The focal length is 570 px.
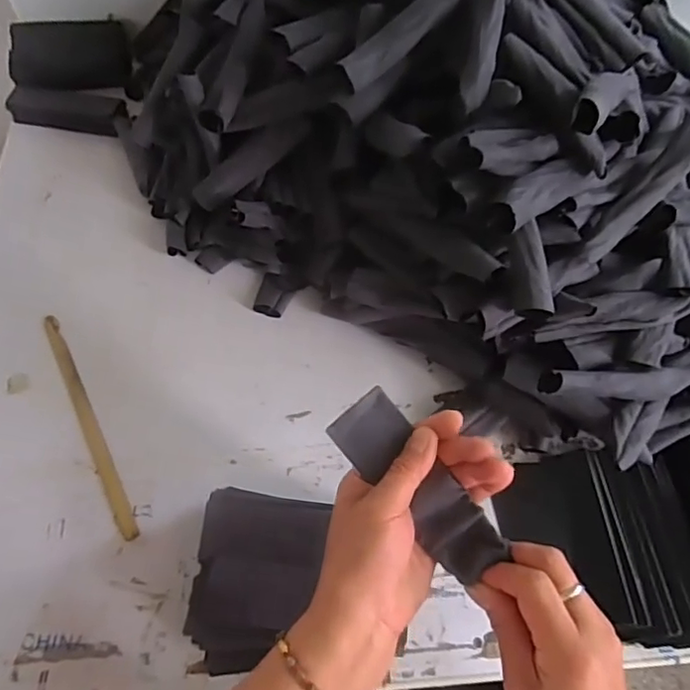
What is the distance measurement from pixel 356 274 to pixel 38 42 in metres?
0.616

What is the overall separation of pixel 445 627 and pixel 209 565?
0.211 m

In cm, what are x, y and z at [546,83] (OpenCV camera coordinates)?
(17.0, -22.0, 48.3)

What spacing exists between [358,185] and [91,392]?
34.7cm

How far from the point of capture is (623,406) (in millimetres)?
517

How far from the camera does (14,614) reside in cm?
48.9

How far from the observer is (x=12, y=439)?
0.568m

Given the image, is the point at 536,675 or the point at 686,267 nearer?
the point at 536,675

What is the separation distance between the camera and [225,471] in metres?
0.557

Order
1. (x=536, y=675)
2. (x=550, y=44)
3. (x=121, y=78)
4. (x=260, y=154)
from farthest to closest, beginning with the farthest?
1. (x=121, y=78)
2. (x=260, y=154)
3. (x=550, y=44)
4. (x=536, y=675)

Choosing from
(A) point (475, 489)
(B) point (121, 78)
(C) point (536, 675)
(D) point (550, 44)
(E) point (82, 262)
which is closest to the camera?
(C) point (536, 675)

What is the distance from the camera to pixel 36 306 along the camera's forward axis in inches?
25.06

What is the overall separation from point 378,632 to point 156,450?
32.2cm

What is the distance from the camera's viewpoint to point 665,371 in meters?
0.516

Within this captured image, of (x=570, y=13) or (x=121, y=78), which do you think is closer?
(x=570, y=13)

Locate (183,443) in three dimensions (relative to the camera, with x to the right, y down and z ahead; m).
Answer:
(-0.162, 0.099, 0.575)

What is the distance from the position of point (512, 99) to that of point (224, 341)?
1.222 feet

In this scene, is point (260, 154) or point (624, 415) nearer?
point (624, 415)

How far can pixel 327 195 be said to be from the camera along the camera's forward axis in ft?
2.000

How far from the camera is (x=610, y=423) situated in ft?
1.667

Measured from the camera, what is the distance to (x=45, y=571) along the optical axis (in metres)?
0.507

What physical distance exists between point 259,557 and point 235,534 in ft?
0.088

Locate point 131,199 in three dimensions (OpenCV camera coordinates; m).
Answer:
(-0.266, -0.181, 0.714)
